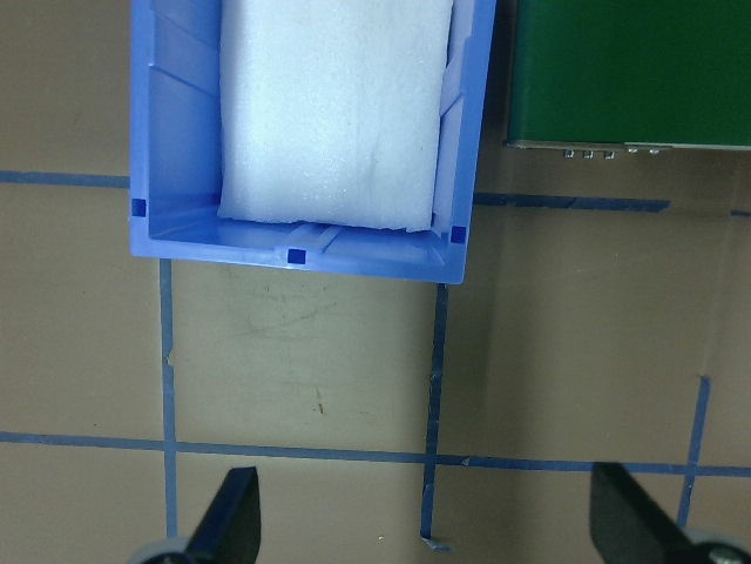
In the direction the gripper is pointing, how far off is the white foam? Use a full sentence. The remaining forward travel before the fingers are even with the white foam is 265mm.
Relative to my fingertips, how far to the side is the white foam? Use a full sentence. The sideways correction needed to align the end effector with the white foam is 49mm left.
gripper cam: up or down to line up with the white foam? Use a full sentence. In the wrist camera frame, the gripper points at the white foam by going up.
